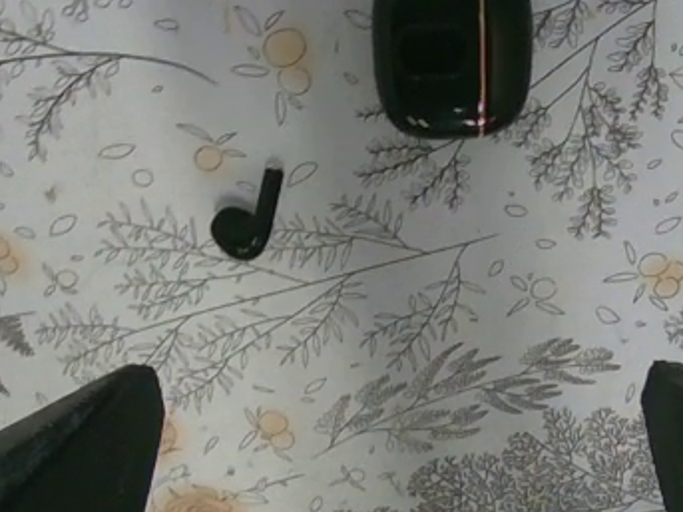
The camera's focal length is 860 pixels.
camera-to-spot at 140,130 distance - 0.273 m
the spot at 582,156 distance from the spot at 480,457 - 0.115 m
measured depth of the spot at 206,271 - 0.289 m
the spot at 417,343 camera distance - 0.293 m
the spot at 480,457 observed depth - 0.308 m
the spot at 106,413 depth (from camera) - 0.124 m
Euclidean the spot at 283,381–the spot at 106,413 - 0.179 m
